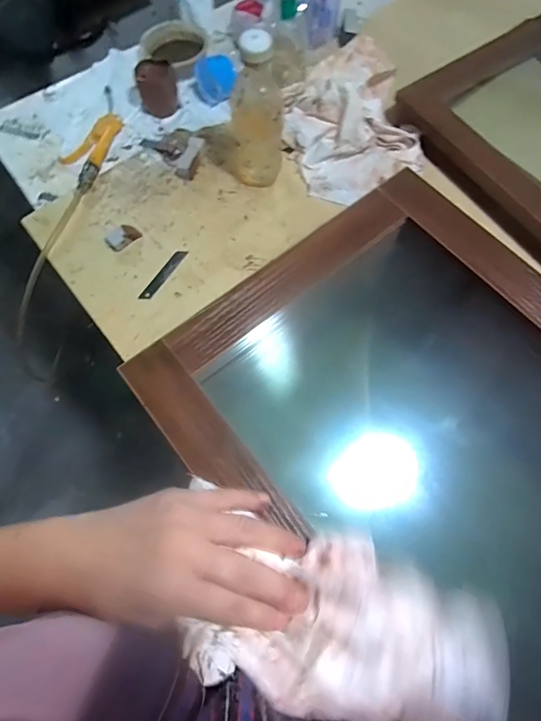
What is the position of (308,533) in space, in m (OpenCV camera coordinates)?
(0.027, 0.122, 0.279)

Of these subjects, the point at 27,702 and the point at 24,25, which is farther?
the point at 24,25

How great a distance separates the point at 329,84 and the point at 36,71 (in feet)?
4.07

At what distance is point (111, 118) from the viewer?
0.69 m

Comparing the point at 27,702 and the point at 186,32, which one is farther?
the point at 186,32

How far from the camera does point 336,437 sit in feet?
2.06

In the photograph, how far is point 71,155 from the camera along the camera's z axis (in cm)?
68.3

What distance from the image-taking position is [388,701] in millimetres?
237

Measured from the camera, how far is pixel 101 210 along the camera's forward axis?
2.072 ft

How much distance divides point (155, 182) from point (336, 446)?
523mm

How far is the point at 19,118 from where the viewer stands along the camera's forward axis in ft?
2.36

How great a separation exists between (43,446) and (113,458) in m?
0.28

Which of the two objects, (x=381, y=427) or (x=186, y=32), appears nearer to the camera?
(x=381, y=427)

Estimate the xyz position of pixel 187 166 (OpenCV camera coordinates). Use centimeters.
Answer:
(-13.5, -31.7, 64.4)

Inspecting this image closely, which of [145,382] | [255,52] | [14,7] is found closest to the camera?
[145,382]

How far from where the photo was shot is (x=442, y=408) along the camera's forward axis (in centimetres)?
54.9

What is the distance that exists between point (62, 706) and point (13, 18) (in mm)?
1624

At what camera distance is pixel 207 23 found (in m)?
0.79

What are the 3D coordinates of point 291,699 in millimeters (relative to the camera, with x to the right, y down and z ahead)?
(12, 202, 235)

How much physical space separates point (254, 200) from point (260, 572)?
0.56 metres

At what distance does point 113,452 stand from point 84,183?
1.03 meters

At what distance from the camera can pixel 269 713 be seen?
0.23m

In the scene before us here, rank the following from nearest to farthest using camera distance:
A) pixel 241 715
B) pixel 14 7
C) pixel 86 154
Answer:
1. pixel 241 715
2. pixel 86 154
3. pixel 14 7
